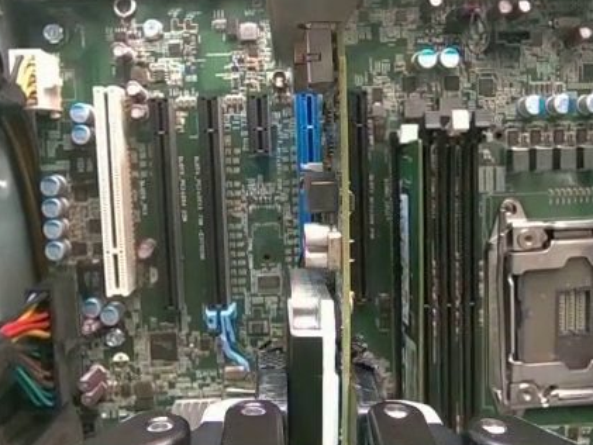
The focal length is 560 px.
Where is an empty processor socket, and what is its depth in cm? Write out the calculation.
Location: (572, 302)
Opposite edges: (569, 220), (569, 406)
Apparent span = 406 - 220 = 186 px
Real span: about 8.4 cm
Depth = focal length * real span / apparent span = 560 * 8.4 / 186 = 25.3 cm
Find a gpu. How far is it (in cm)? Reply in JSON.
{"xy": [314, 337], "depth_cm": 12.1}
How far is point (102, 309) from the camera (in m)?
0.24
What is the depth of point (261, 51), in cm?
23.5
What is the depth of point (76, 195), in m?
0.24
